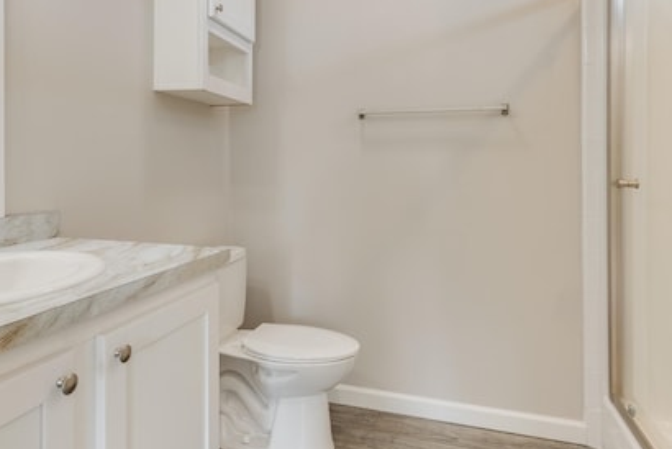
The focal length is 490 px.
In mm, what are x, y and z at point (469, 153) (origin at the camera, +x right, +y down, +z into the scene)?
(558, -310, 2113)

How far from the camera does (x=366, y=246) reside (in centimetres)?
226

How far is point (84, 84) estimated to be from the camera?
1.40 meters

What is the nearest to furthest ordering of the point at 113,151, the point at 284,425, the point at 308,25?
the point at 113,151 → the point at 284,425 → the point at 308,25

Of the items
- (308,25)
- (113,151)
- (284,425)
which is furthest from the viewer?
(308,25)

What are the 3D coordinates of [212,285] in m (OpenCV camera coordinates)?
(-0.30, 0.14, 1.15)

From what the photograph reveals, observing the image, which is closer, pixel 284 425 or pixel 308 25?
pixel 284 425

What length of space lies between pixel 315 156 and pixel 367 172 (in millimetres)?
260

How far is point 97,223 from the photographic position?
1494 millimetres

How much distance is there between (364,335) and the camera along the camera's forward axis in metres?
2.30

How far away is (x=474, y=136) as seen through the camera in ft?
6.89

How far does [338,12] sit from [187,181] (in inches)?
40.8

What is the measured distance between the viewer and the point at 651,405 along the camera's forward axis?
5.91 ft

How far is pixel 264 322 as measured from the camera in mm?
2409

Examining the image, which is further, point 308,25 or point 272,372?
point 308,25

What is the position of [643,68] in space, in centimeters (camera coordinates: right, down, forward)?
(107, -56, 179)

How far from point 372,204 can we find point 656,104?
1089 millimetres

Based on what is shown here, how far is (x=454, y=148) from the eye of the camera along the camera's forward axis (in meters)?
2.12

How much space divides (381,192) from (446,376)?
0.84 metres

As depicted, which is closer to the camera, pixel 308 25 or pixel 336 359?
pixel 336 359

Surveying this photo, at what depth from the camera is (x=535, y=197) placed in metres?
2.08

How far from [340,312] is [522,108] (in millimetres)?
1185

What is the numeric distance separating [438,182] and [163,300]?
4.80 feet
